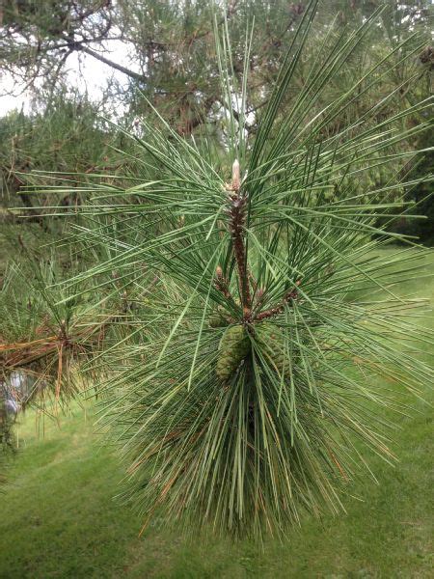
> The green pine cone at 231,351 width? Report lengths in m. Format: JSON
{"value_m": 0.025}
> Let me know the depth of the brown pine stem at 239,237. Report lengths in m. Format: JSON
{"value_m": 0.576}
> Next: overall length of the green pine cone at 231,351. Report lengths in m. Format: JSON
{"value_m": 0.051}
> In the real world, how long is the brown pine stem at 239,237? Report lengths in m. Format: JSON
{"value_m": 0.129}
